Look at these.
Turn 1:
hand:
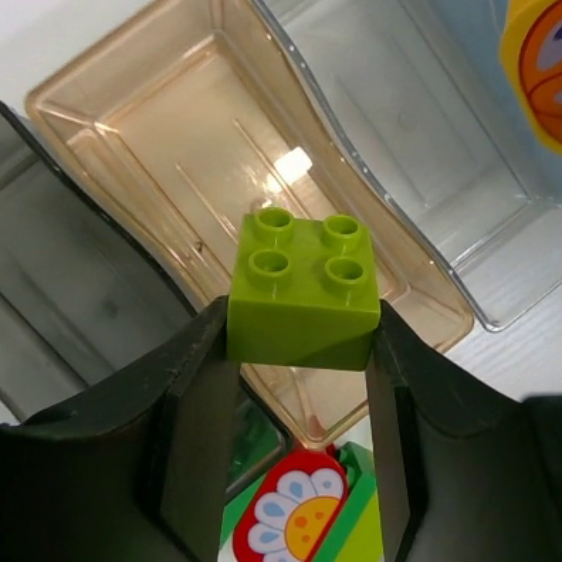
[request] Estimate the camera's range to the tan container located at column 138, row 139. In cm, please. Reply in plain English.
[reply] In camera coordinates, the tan container located at column 138, row 139 has a depth of 24.4 cm.
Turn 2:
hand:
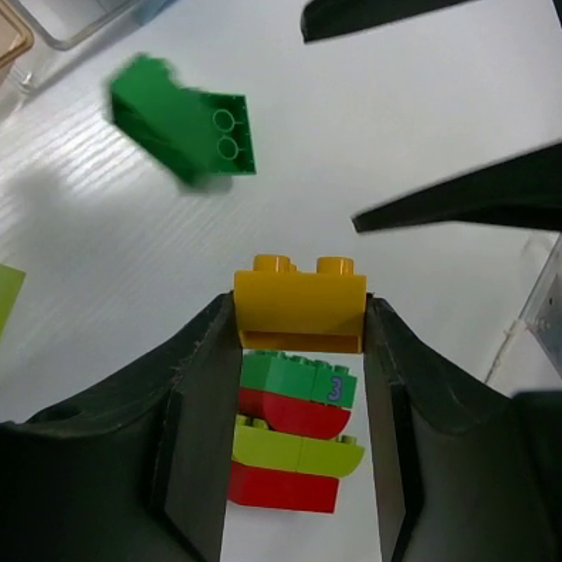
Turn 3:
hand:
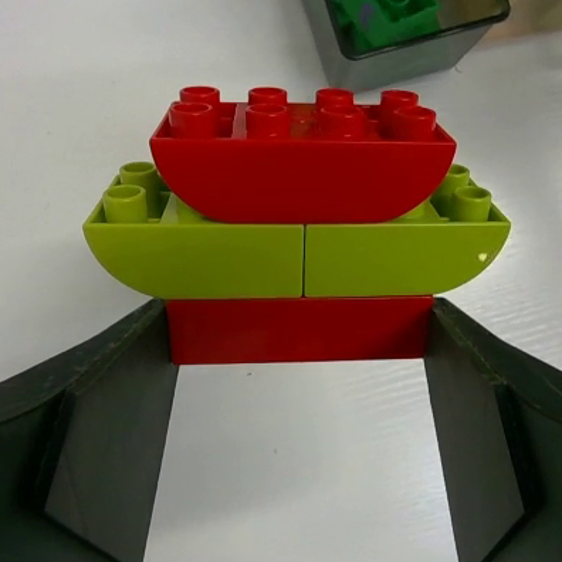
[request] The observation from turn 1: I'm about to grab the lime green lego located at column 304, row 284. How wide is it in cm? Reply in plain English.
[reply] The lime green lego located at column 304, row 284 is roughly 3.1 cm across.
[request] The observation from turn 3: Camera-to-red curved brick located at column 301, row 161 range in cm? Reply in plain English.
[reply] The distance from the camera to the red curved brick located at column 301, row 161 is 11.1 cm.
